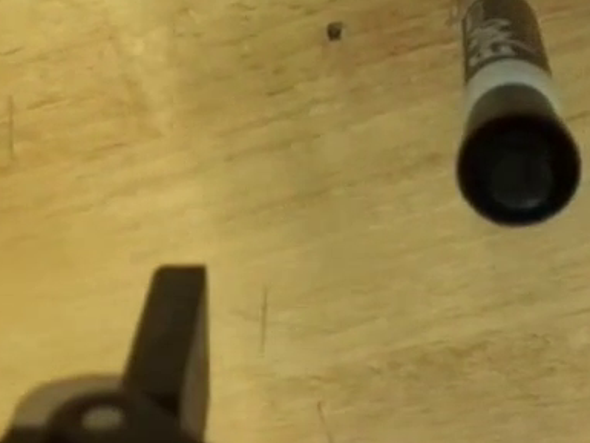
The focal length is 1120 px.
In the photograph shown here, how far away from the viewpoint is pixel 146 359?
131 millimetres

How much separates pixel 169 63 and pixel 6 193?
6.0cm

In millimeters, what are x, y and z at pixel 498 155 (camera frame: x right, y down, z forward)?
(30, -10, 166)

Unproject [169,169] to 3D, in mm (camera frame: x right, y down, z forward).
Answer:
(-33, -14, 297)

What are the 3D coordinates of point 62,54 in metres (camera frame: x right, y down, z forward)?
(-0.060, -0.043, 0.289)

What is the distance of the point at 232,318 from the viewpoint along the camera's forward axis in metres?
0.312

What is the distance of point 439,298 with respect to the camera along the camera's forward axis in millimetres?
302

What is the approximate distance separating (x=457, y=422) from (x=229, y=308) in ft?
0.233

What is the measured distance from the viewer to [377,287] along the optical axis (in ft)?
0.995

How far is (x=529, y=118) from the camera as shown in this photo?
0.541 ft

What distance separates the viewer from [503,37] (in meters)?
0.214

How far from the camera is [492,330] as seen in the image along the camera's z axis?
30.4 centimetres

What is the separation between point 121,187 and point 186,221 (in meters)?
0.019

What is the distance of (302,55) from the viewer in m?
0.281

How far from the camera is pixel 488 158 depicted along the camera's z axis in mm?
166

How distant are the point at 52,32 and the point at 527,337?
0.149 meters
